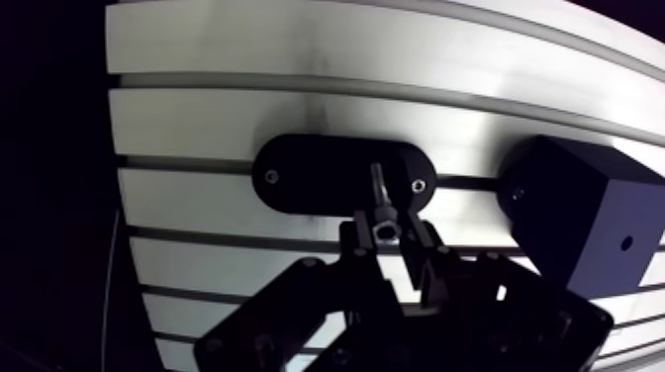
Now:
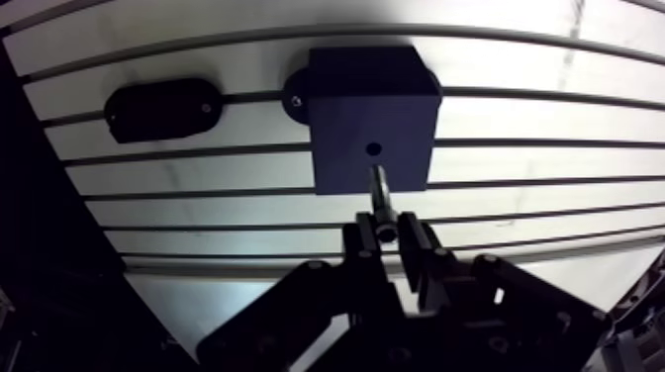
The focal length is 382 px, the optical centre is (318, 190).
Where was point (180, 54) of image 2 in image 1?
[397, 107]
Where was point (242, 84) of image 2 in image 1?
[458, 164]
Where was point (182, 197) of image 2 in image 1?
hidden
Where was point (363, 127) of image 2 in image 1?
[627, 215]
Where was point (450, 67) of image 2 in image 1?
hidden
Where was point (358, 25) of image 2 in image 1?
[576, 117]
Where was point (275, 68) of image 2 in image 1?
[498, 150]
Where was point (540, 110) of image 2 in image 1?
out of view
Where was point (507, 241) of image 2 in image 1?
[610, 352]
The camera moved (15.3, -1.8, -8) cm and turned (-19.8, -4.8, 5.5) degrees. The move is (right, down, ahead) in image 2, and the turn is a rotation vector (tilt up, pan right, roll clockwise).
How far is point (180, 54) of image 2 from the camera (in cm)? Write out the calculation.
Match in image 1: (397, 107)
Lens distortion: too large to triangulate
Depth by eye ~ 25.3 cm
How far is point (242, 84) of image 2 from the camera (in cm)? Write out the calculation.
Match in image 1: (458, 164)
Lens distortion: too large to triangulate
Depth by eye ~ 27.2 cm
